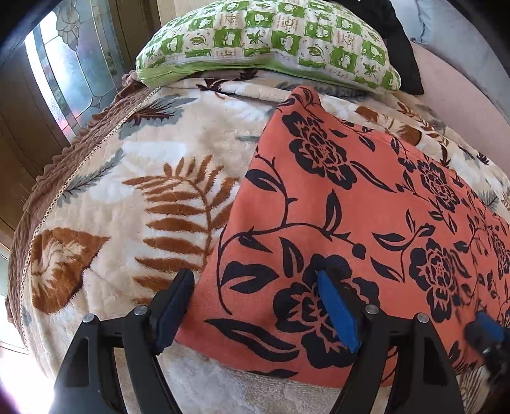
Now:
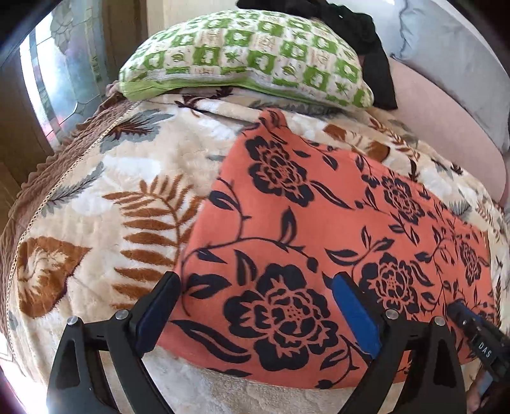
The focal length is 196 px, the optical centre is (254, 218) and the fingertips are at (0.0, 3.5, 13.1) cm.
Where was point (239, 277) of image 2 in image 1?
[286, 267]
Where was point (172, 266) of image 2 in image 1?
[202, 254]
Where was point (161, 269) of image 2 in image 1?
[189, 258]
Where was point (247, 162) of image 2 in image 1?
[288, 138]
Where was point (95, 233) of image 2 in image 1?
[114, 221]
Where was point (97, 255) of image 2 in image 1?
[117, 245]
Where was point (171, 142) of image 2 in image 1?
[196, 124]
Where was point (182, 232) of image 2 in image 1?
[214, 217]
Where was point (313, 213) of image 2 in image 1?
[356, 195]
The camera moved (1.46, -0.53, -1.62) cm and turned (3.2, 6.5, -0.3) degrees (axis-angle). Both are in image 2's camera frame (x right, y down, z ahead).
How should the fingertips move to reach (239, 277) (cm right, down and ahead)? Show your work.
Same point in image 1: (286, 267)
Lens distortion: small
Corrected for the turn = (286, 267) rotated by (-3.2, -6.5, 0.3) degrees = (264, 278)
Parallax in x = 264 − 239 = 25 px
Pixels from centre = 264 − 254 = 10 px
Depth = (focal length × move right − pixels from centre × move ahead) / parallax = (196 × 1.46 − 10 × (-1.62)) / 25 = (286.16 − (-16.2)) / 25 = 302.36 / 25 = 12.1 cm
Right of the camera = (x − centre x) × depth / focal length = (239 − 254) × 12.1 / 196 = -0.9 cm
Down from the camera = (y − centre y) × depth / focal length = (277 − 218) × 12.1 / 196 = 3.6 cm
Offset = (right, down, depth) − fingertips = (-0.9, 3.6, 12.1) − (0.0, 3.5, 13.1) = (-0.9, 0.1, -1.0) cm
Would closing now pinch that exact spot? yes
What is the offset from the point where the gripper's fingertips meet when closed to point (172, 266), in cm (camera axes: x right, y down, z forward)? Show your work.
Same point in image 1: (202, 254)
Lens distortion: small
Corrected for the turn = (202, 254) rotated by (-3.2, -6.5, 0.3) degrees = (176, 267)
Parallax in x = 176 − 172 = 4 px, too small to triangulate
Depth ≈ 14.8 cm
Right of the camera ≈ -6.8 cm
Down from the camera ≈ 3.9 cm
Offset = (right, down, depth) − fingertips = (-6.8, 3.9, 14.8) − (0.0, 3.5, 13.1) = (-6.8, 0.4, 1.7) cm
Would closing now pinch that exact spot? no
